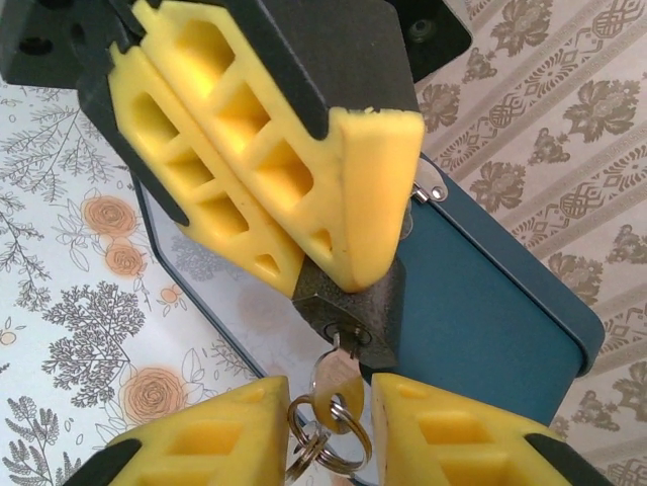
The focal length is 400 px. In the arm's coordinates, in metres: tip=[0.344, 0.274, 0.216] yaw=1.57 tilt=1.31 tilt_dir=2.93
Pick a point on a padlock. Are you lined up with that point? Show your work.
Padlock: pixel (359, 309)
Going straight down, the gripper lands at: (331, 393)
Offset right in the picture ≈ -0.008 m, after correcting for the viewing angle (in raw pixels, the point is right of the landing spot)
Offset up in the picture ≈ 0.009 m
Picture right, in the arm's axes = (cos(yaw), sin(yaw)) = (cos(1.57), sin(1.57)) = (0.001, 1.000)
Picture up, in the arm's axes = (-sin(yaw), cos(yaw)) = (-1.000, 0.001)
Move = offset right · picture right + offset up · picture up = -0.008 · (0.001, 1.000) + 0.009 · (-1.000, 0.001) = (-0.009, -0.008) m
Target = tip + move = (0.344, 0.274) + (-0.009, -0.008) = (0.335, 0.266) m
Distance to move = √((-0.009)² + (-0.008)²) = 0.012 m
Lined up (within 0.02 m)? 0.012 < 0.02, so yes
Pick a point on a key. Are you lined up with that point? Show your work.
Key: pixel (337, 390)
Going straight down, the gripper lands at: (331, 393)
Offset right in the picture ≈ -0.003 m
Offset up in the picture ≈ -0.002 m
Picture right, in the arm's axes = (cos(yaw), sin(yaw)) = (cos(1.57), sin(1.57)) = (0.001, 1.000)
Picture up, in the arm's axes = (-sin(yaw), cos(yaw)) = (-1.000, 0.001)
Move = offset right · picture right + offset up · picture up = -0.003 · (0.001, 1.000) + (-0.002) · (-1.000, 0.001) = (0.002, -0.003) m
Target = tip + move = (0.344, 0.274) + (0.002, -0.003) = (0.346, 0.271) m
Distance to move = √(0.002² + (-0.003)²) = 0.004 m
Lined up (within 0.02 m)? 0.004 < 0.02, so yes
